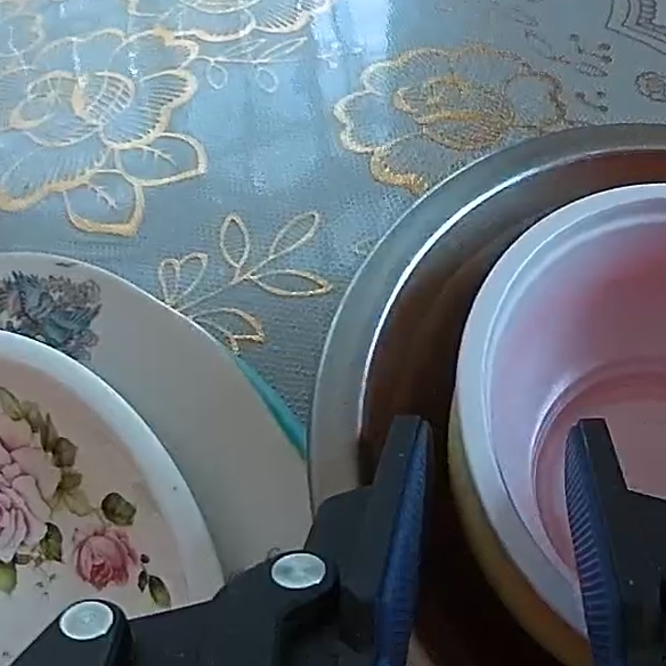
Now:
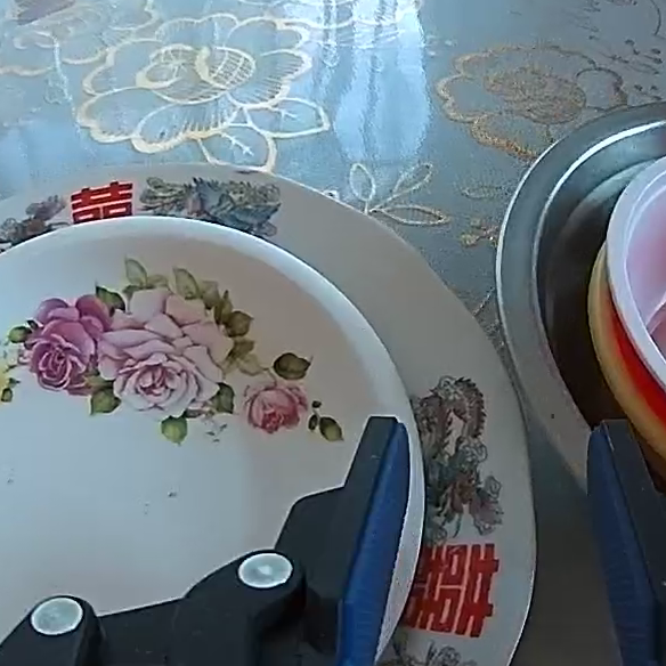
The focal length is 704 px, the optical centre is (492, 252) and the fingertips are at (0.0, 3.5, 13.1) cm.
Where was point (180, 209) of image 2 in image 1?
[1, 311]
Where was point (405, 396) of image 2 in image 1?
[218, 566]
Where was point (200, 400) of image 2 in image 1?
[28, 544]
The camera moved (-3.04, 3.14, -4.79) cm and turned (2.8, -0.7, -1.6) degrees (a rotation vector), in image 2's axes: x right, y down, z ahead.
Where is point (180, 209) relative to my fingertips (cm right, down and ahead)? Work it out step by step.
Match in image 1: (1, 311)
Lens distortion: too large to triangulate
Depth by eye ≈ 19.4 cm
Right of the camera ≈ -9.3 cm
Down from the camera ≈ -1.3 cm
From the fingertips = (right, down, depth) − fingertips = (-9.3, -1.3, 19.4) − (0.0, 3.5, 13.1) = (-9.3, -4.8, 6.3) cm
Between the fingers? no
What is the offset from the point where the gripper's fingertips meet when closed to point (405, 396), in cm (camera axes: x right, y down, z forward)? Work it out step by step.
Match in image 1: (218, 566)
Lens distortion: too large to triangulate
Depth by eye ≈ 15.8 cm
Right of the camera = (x − centre x) × depth ÷ focal length = (405 − 492) × 15.8 ÷ 704 = -2.0 cm
Down from the camera = (y − centre y) × depth ÷ focal length = (396 − 252) × 15.8 ÷ 704 = 3.2 cm
From the fingertips = (right, down, depth) − fingertips = (-2.0, 3.2, 15.8) − (0.0, 3.5, 13.1) = (-2.0, -0.3, 2.7) cm
Between the fingers? no
